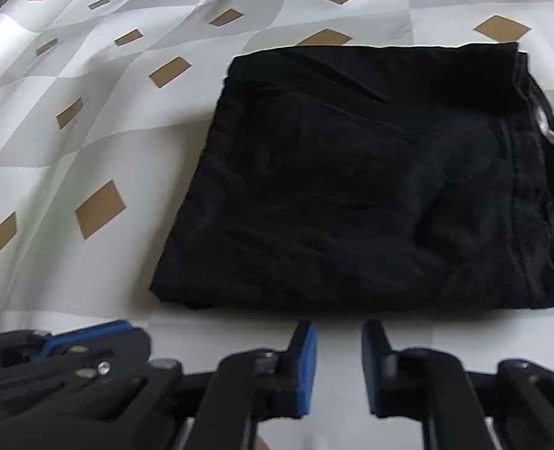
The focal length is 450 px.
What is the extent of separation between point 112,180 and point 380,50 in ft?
0.788

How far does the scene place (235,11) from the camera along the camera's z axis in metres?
0.595

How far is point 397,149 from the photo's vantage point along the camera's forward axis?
0.268 m

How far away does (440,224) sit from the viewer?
23.3 cm

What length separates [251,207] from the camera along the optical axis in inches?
11.27

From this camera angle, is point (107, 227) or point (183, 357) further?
point (107, 227)

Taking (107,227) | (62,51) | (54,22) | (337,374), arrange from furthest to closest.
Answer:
(54,22) → (62,51) → (107,227) → (337,374)

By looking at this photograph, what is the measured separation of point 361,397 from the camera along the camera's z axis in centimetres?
20.7

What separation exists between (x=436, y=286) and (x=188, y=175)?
0.212 metres

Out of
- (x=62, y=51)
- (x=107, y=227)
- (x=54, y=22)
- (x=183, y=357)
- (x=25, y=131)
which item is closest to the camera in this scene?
(x=183, y=357)

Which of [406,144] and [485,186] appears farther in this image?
[406,144]

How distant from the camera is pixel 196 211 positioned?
0.979 feet

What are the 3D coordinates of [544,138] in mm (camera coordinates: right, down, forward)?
(170, -56, 250)

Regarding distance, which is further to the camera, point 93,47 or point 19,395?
point 93,47

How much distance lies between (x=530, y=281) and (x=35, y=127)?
1.888ft

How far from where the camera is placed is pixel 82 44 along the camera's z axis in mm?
644

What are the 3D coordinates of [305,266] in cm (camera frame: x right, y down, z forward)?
(1.5, 2.2, 23.7)

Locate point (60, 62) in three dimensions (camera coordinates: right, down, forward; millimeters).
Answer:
(-345, -250, 619)

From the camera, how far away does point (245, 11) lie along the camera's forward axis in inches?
23.05

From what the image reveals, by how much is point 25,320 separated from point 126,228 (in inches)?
4.36

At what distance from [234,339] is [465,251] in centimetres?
13.4

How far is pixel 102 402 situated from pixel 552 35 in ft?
1.410

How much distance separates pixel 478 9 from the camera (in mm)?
386
